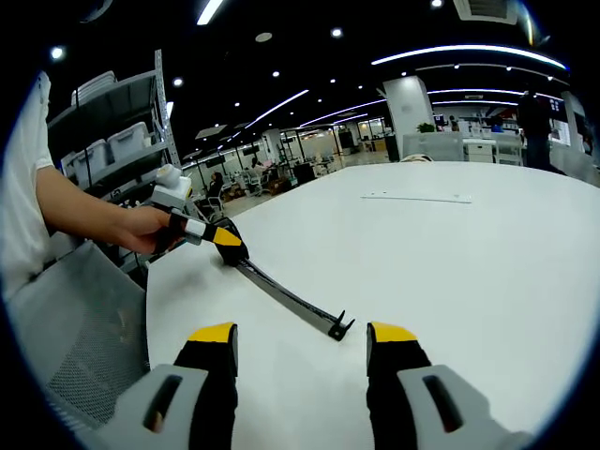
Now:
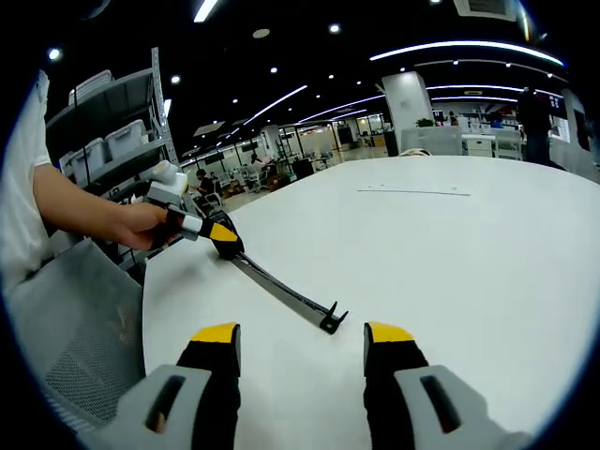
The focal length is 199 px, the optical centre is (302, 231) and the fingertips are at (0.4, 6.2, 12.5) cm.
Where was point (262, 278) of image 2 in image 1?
[268, 286]
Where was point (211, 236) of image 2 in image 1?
[214, 240]
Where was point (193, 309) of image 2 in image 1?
[197, 315]
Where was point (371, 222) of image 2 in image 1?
[374, 230]
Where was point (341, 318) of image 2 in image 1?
[348, 325]
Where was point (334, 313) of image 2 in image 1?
[342, 321]
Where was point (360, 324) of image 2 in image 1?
[364, 326]
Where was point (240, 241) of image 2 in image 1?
[244, 246]
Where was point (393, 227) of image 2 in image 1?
[395, 235]
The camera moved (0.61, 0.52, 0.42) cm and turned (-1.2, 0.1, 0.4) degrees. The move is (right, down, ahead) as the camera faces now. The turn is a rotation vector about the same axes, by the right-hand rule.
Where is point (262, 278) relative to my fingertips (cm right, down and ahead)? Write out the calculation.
Match in image 1: (268, 286)
Lens distortion: small
With the camera's turn undone = (268, 286) rotated by (1.2, -0.1, -0.4) degrees = (268, 282)
Disparity in x = 268 - 262 = 6 px, too small to triangulate
Depth ≈ 26.9 cm
Right of the camera ≈ -5.7 cm
Down from the camera ≈ 6.6 cm
Offset = (right, down, depth) - fingertips = (-5.7, 6.6, 26.9) - (0.4, 6.2, 12.5) = (-6.1, 0.4, 14.4) cm
Between the fingers? no
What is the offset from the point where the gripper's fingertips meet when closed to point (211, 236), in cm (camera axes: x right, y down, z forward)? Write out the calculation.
Match in image 1: (214, 240)
Lens distortion: small
With the camera's turn undone = (214, 240) rotated by (1.2, -0.1, -0.4) degrees = (214, 236)
Disparity in x = 214 - 211 = 3 px, too small to triangulate
Depth ≈ 31.6 cm
Right of the camera ≈ -15.7 cm
Down from the camera ≈ 0.8 cm
Offset = (right, down, depth) - fingertips = (-15.7, 0.8, 31.6) - (0.4, 6.2, 12.5) = (-16.1, -5.4, 19.1) cm
Between the fingers? no
